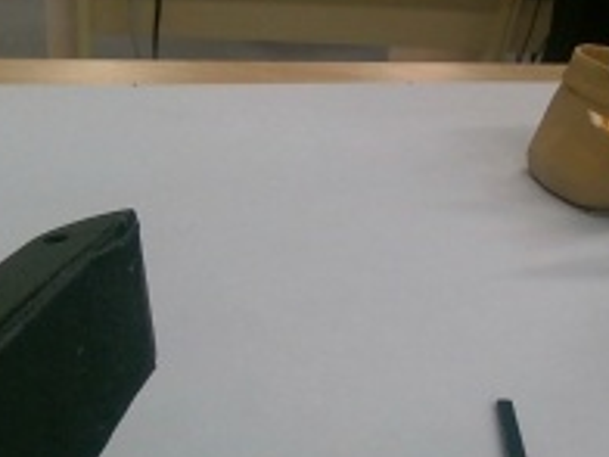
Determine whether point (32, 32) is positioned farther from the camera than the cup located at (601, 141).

yep

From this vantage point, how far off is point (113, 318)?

8.5 centimeters

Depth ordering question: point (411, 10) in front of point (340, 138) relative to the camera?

nope

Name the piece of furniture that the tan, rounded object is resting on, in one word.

Table

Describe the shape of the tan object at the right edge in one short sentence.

It is rounded, with a wide base that narrows toward a rimmed top.

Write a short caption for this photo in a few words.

Tan pot on a white tabletop

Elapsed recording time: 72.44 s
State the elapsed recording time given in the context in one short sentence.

The elapsed recording time is 72.44 s.

